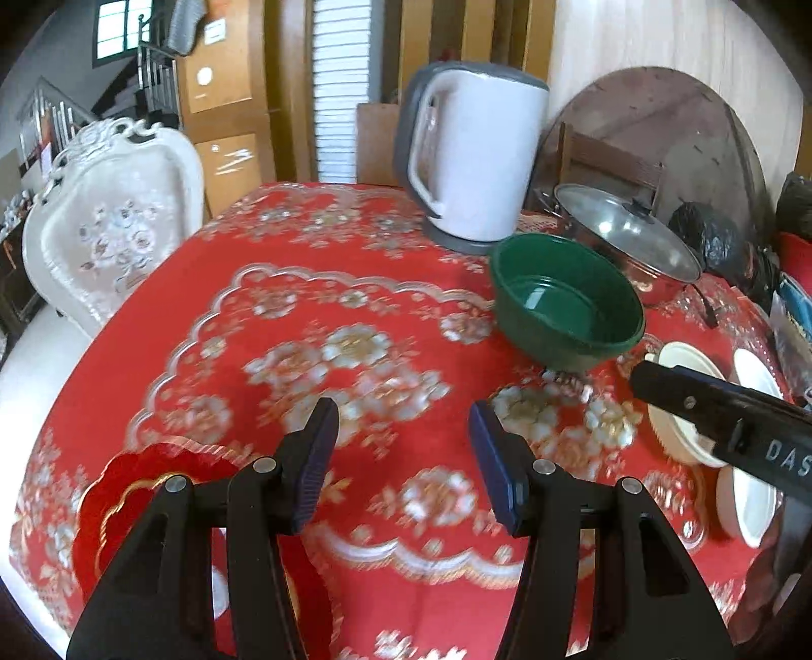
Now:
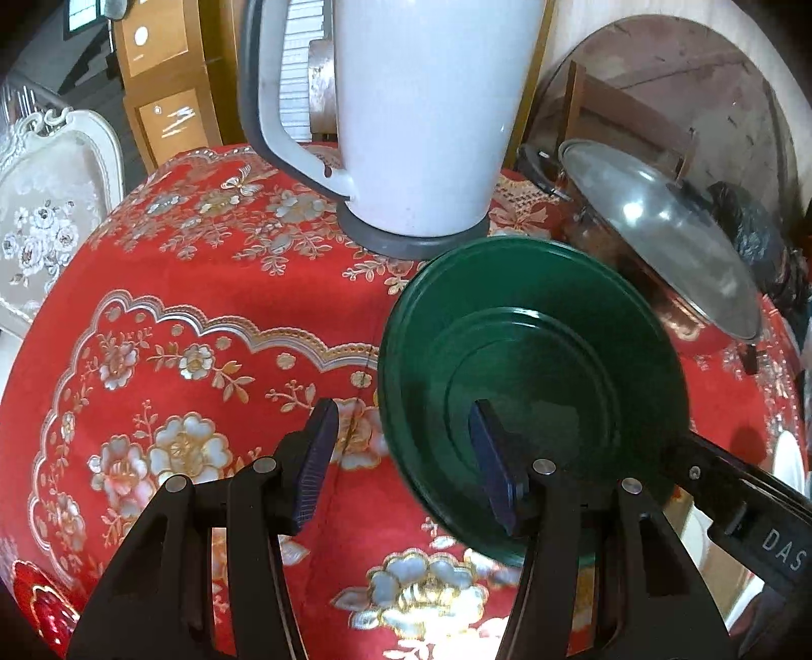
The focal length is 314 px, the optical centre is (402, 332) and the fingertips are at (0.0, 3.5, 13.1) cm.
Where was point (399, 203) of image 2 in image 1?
[471, 220]
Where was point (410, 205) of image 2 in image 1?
[476, 222]
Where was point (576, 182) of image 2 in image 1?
[567, 210]
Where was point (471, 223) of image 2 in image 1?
[507, 234]
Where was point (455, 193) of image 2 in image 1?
[501, 214]
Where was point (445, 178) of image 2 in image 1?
[496, 205]
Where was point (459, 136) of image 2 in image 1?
[503, 183]
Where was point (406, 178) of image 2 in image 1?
[476, 206]
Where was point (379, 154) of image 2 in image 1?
[462, 191]
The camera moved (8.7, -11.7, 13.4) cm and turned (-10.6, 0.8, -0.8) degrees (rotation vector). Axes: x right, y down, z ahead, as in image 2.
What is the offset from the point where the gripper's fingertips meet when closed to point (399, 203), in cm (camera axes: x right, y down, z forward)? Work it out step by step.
In image 1: (471, 220)
Lens distortion: too large to triangulate
Estimated depth ≈ 21.2 cm
Right of the camera ≈ -0.2 cm
Down from the camera ≈ -9.2 cm
From the fingertips = (right, down, depth) − fingertips = (-0.2, -9.2, 21.2) − (0.0, 3.5, 13.1) = (-0.2, -12.7, 8.1) cm
Is that point where the fingertips would close? no
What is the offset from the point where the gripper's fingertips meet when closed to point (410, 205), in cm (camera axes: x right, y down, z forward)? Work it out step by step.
In image 1: (476, 222)
Lens distortion: too large to triangulate
Estimated depth ≈ 21.3 cm
Right of the camera ≈ 0.6 cm
Down from the camera ≈ -9.1 cm
From the fingertips = (right, down, depth) − fingertips = (0.6, -9.1, 21.3) − (0.0, 3.5, 13.1) = (0.6, -12.6, 8.2) cm
Is that point where the fingertips would close? no
